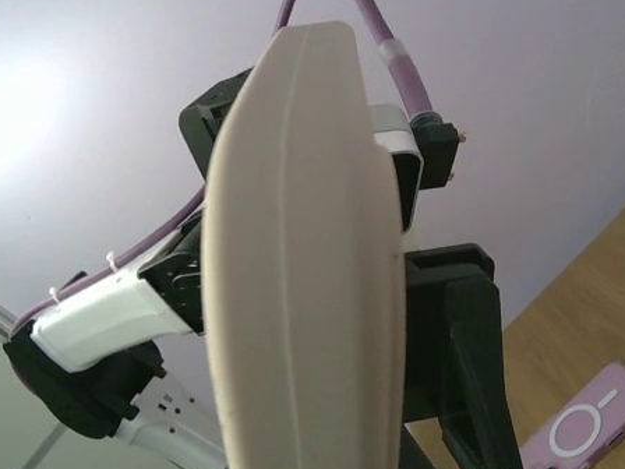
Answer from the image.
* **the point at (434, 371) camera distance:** 8.4 inches.
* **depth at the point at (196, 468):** 19.7 inches.
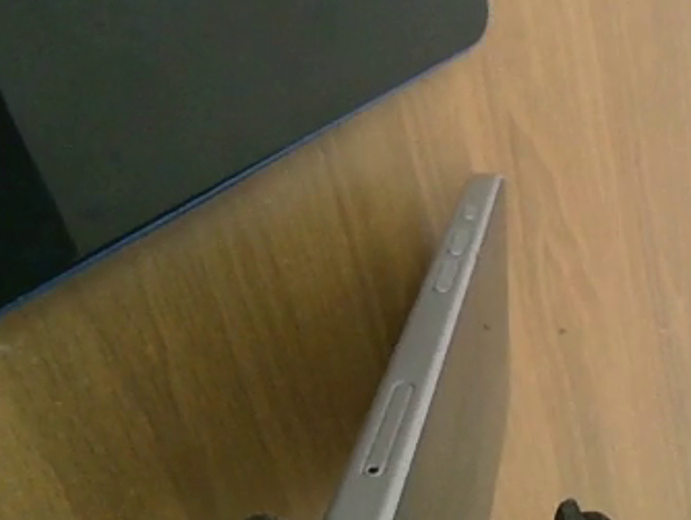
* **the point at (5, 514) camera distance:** 4.8 inches.
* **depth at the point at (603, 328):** 10.7 inches.
